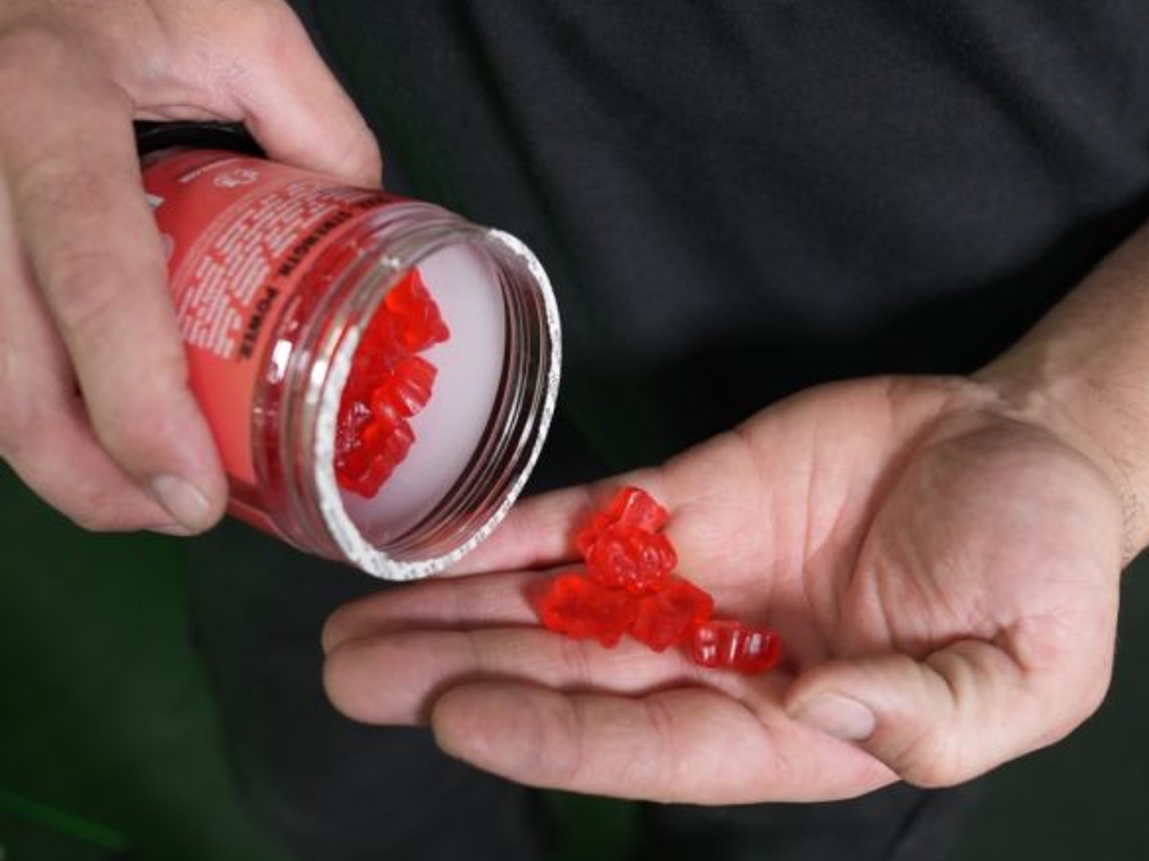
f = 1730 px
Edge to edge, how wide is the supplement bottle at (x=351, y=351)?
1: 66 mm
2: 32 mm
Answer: 1
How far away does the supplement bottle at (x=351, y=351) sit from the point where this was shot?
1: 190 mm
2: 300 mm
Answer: 2
